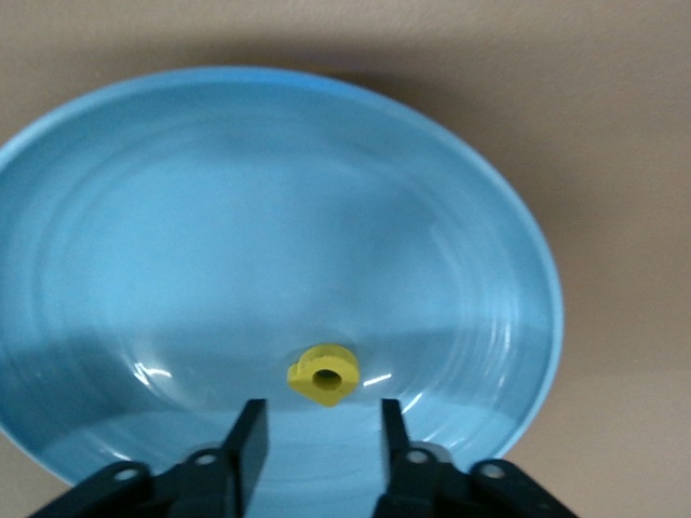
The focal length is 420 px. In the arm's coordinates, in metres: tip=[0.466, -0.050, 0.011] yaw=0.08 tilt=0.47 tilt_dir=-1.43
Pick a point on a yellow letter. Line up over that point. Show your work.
Yellow letter: at (322, 375)
Going straight down, the gripper lands at: (322, 397)
Error right in the picture ≈ 0.001 m
Error up in the picture ≈ 0.017 m
Picture right, in the arm's axes = (cos(yaw), sin(yaw)) = (cos(0.08), sin(0.08)) = (0.997, 0.080)
Picture up, in the arm's axes = (-sin(yaw), cos(yaw)) = (-0.080, 0.997)
Move = error right × picture right + error up × picture up = 0.001 × (0.997, 0.080) + 0.017 × (-0.080, 0.997) = (0.000, 0.017) m
Goal = tip + move = (0.466, -0.050) + (0.000, 0.017) = (0.466, -0.033) m
Distance to move = √(0.000² + 0.017²) = 0.017 m
Lined up before the move (within 0.02 m)? 0.017 < 0.02, so yes
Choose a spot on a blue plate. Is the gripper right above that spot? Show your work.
Blue plate: at (130, 194)
Going straight down, the gripper lands at: (322, 397)
Error right in the picture ≈ -0.054 m
Error up in the picture ≈ 0.092 m
Picture right, in the arm's axes = (cos(yaw), sin(yaw)) = (cos(0.08), sin(0.08)) = (0.997, 0.080)
Picture up, in the arm's axes = (-sin(yaw), cos(yaw)) = (-0.080, 0.997)
Move = error right × picture right + error up × picture up = -0.054 × (0.997, 0.080) + 0.092 × (-0.080, 0.997) = (-0.061, 0.087) m
Goal = tip + move = (0.466, -0.050) + (-0.061, 0.087) = (0.405, 0.037) m
Distance to move = √((-0.061)² + 0.087²) = 0.106 m
Lined up (within 0.02 m)? 0.106 ≥ 0.02, so no
